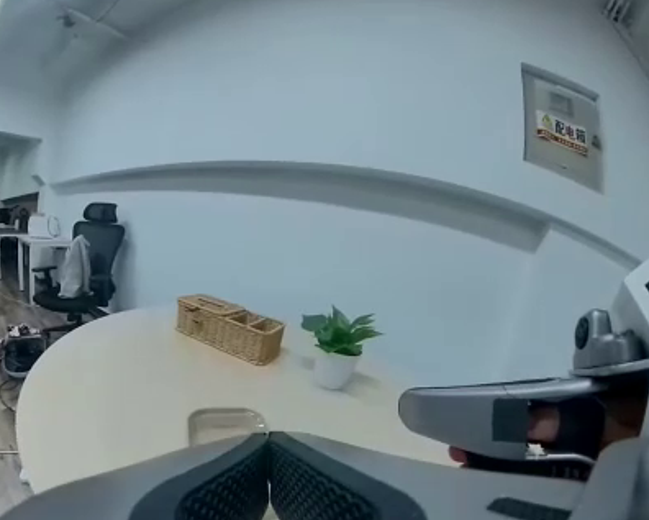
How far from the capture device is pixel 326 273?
1.367 metres

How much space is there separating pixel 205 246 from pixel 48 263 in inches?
100.45

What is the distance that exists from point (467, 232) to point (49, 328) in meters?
3.027

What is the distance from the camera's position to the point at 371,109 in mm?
1208

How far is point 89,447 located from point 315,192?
4.588ft

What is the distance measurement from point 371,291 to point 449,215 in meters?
0.545

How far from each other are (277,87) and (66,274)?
1.864 m

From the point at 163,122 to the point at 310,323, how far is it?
186.4cm

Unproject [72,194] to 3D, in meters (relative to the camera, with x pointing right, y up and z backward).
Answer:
(-2.793, 0.959, -1.983)

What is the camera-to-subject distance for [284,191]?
4.724 ft

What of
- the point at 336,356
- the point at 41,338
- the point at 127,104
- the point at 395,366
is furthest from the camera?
the point at 127,104

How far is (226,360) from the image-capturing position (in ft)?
1.731

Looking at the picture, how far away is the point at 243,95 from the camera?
136.2 centimetres

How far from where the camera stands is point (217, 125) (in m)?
1.397

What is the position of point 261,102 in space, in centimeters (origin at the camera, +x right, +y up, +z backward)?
(-31.3, 91.7, -133.2)

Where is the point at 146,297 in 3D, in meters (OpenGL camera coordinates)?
(-1.427, -0.256, -1.654)

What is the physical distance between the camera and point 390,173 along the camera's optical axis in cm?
119.9

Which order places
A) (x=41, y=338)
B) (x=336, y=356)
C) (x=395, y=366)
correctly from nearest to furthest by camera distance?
(x=336, y=356) < (x=395, y=366) < (x=41, y=338)

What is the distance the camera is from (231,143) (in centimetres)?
136.9

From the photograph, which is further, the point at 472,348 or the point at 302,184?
the point at 302,184

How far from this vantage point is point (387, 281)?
1300 mm

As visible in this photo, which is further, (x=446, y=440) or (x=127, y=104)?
(x=127, y=104)

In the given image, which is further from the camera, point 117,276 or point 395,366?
point 117,276
